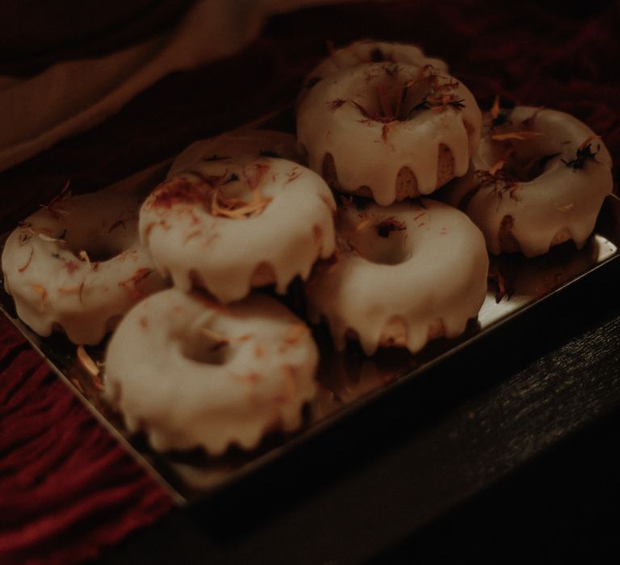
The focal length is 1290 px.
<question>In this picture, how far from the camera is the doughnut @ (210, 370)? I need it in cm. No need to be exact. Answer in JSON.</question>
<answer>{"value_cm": 48}</answer>
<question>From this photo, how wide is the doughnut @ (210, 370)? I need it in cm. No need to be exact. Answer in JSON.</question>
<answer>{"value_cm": 8}</answer>
